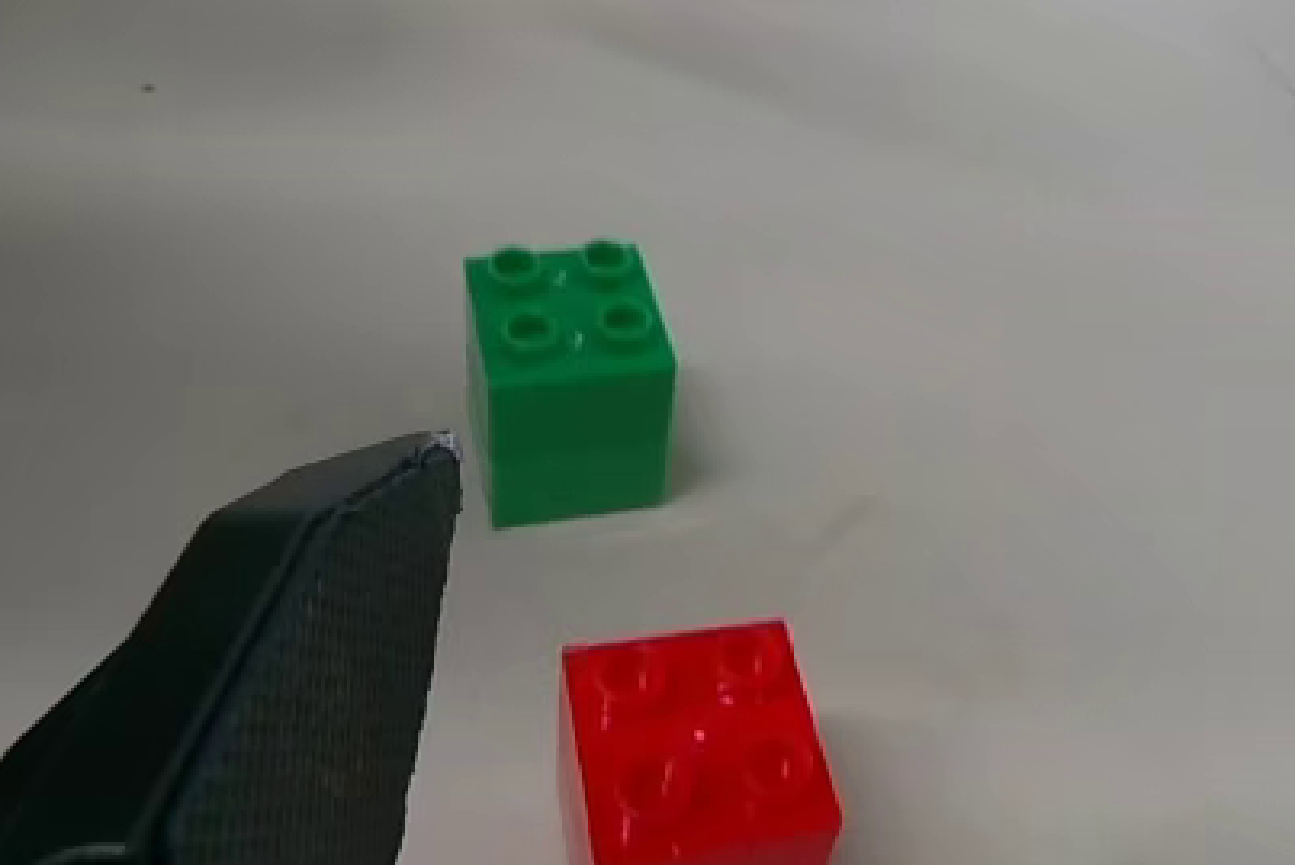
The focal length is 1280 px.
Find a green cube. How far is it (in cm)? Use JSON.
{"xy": [570, 348], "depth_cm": 20.7}
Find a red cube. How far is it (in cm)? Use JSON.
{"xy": [705, 818], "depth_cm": 15.3}
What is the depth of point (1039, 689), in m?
0.21
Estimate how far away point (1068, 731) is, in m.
0.21
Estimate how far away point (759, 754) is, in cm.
15.9
